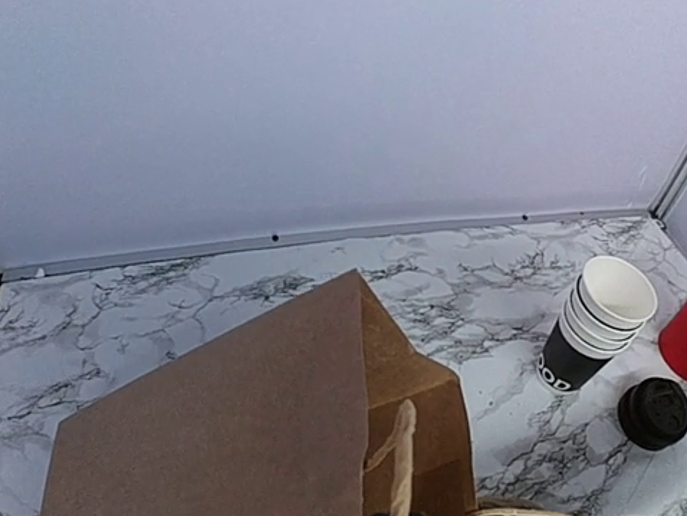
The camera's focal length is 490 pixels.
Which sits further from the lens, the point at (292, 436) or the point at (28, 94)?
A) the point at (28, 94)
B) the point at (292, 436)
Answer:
A) the point at (28, 94)
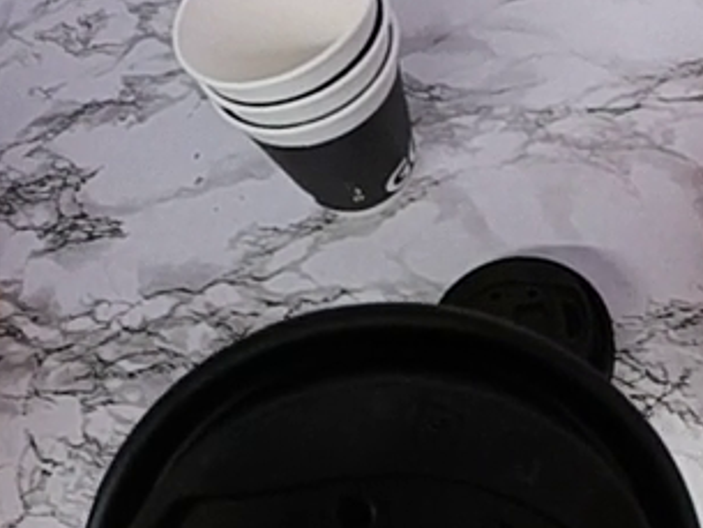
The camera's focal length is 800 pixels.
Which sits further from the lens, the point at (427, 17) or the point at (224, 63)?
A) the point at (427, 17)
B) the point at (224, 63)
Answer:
A) the point at (427, 17)
